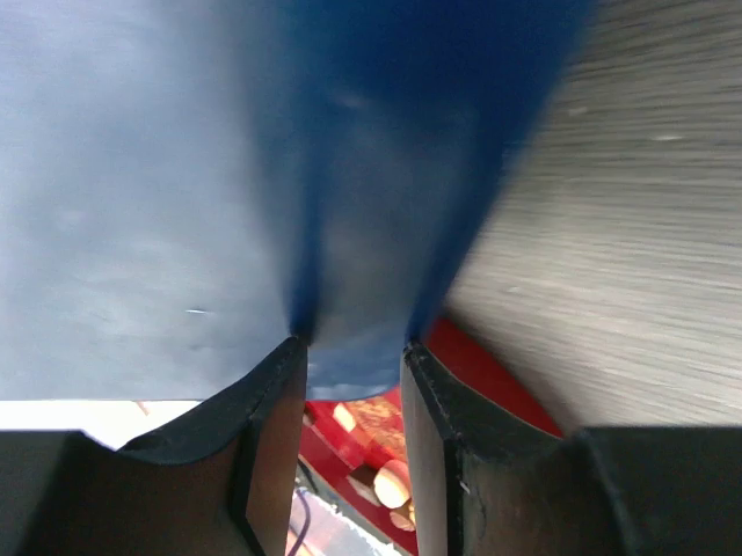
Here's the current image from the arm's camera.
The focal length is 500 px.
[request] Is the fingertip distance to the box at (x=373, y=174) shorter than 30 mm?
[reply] No.
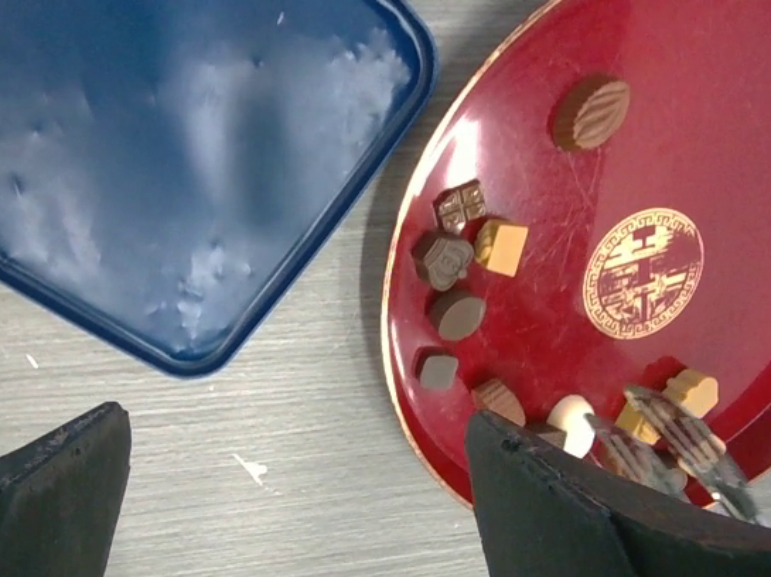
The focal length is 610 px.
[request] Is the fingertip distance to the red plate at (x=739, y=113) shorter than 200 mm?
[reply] No.
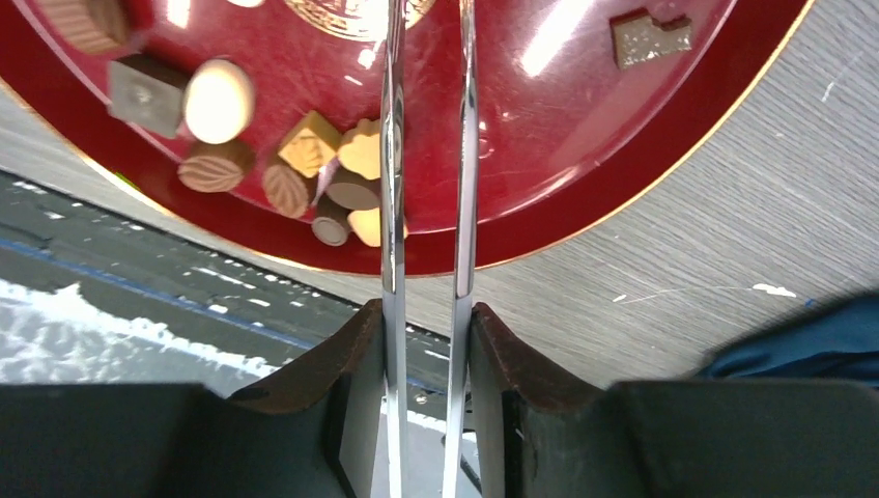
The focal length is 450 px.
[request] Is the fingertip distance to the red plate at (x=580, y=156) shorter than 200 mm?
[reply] Yes.
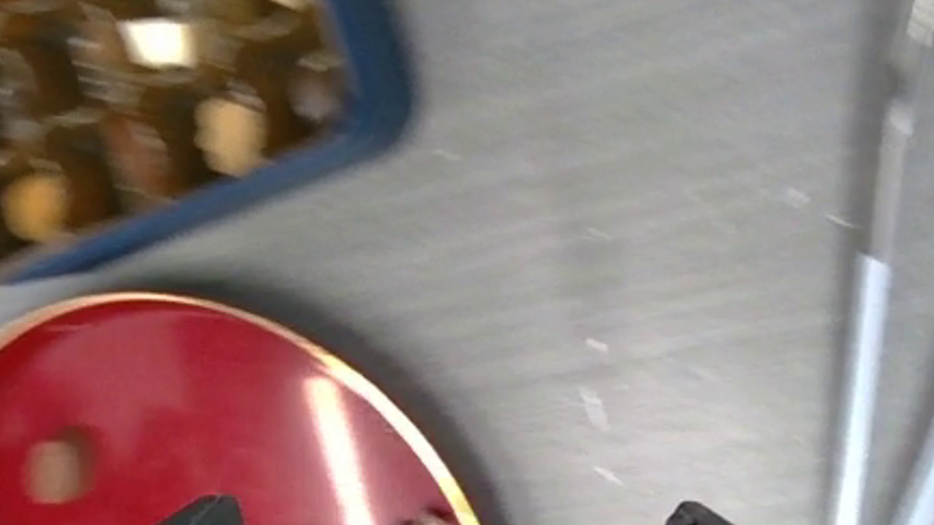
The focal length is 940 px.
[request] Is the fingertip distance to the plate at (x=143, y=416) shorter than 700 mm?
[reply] Yes.
